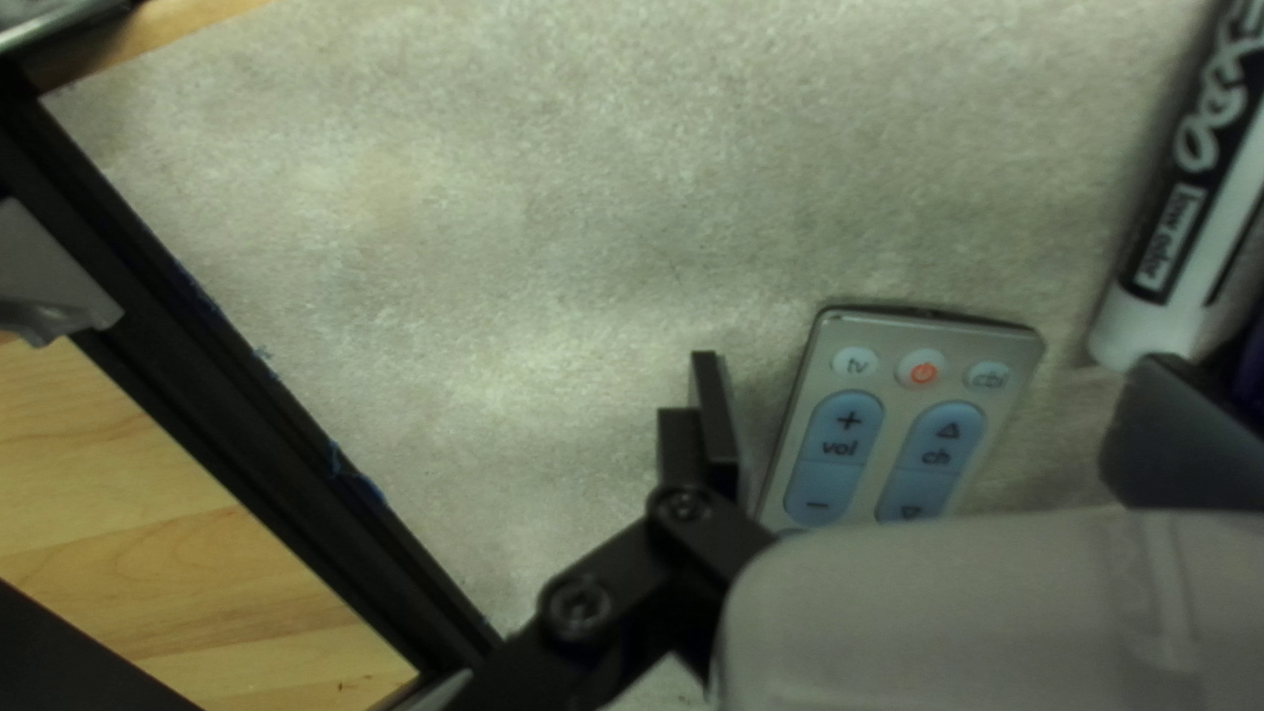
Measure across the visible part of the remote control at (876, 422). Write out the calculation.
Real size ≈ 4.8 cm
Edges: (790, 398), (985, 454)
Size in pixels = sqrt((985 - 790)^2 + (454 - 398)^2) = 203 px
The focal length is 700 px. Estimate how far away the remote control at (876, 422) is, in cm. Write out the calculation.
Distance from the camera = focal length * real size / size in pixels = 700 * 4.8 / 203 = 16.6 cm
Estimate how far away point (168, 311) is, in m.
0.158
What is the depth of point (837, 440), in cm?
16.0
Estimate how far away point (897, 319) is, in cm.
14.5
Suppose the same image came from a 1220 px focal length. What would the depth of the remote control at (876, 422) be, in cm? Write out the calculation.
Distance from the camera = focal length * real size / size in pixels = 1220 * 4.8 / 203 = 28.8 cm
